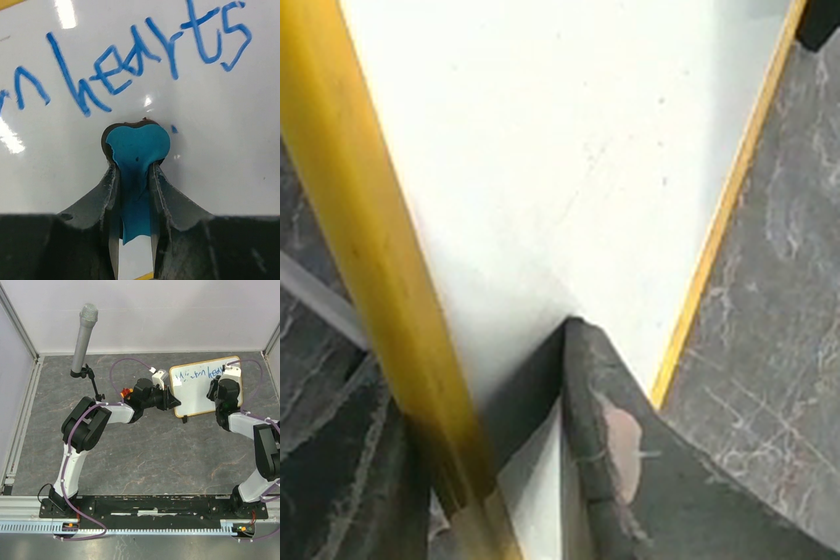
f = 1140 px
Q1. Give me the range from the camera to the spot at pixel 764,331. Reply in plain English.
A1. Depth: 265 millimetres.

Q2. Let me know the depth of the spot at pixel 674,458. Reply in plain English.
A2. Around 103 millimetres.

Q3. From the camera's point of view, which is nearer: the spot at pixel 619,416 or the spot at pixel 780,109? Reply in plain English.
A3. The spot at pixel 619,416, I think.

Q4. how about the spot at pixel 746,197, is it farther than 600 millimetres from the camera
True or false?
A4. False.

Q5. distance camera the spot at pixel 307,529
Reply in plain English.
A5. Approximately 86 millimetres.

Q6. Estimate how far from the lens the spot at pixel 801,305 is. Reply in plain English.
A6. Roughly 276 millimetres.

